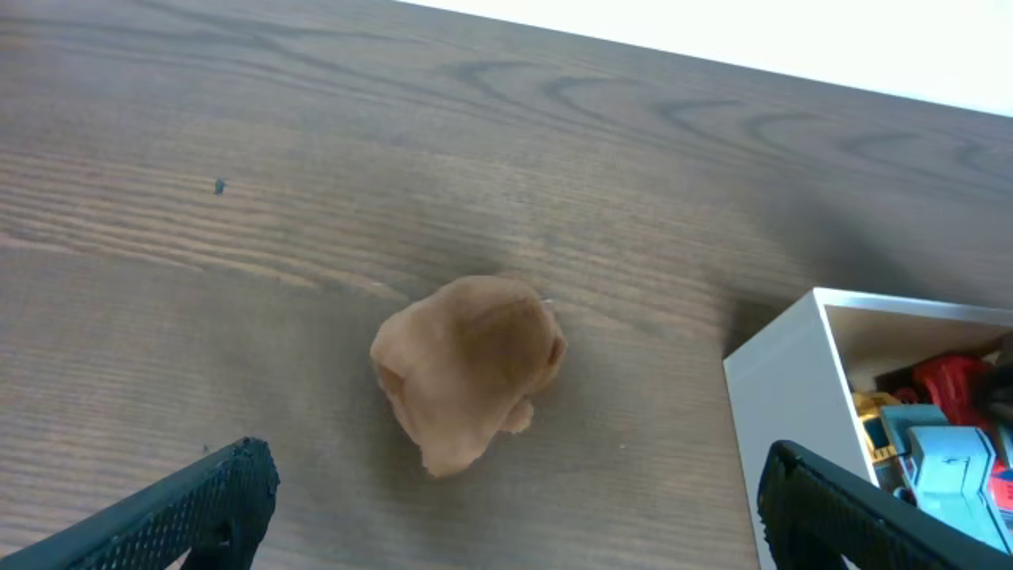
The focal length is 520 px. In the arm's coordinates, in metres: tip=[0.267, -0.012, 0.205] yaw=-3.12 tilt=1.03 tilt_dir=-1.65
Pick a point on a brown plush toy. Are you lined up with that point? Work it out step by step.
Brown plush toy: at (469, 349)
Spot straight below the gripper: (440, 560)
Offset right in the picture ≈ 0.003 m
Offset up in the picture ≈ 0.088 m
Picture right, in the arm's axes = (cos(yaw), sin(yaw)) = (cos(-3.12), sin(-3.12)) = (-1.000, -0.022)
Picture up, in the arm's axes = (-sin(yaw), cos(yaw)) = (0.022, -1.000)
Move = offset right · picture right + offset up · picture up = 0.003 · (-1.000, -0.022) + 0.088 · (0.022, -1.000) = (-0.001, -0.088) m
New position = tip + move = (0.267, -0.012) + (-0.001, -0.088) = (0.266, -0.100) m
Length of the move = √((-0.001)² + (-0.088)²) = 0.088 m
Lined up (within 0.02 m)? 0.088 ≥ 0.02, so no
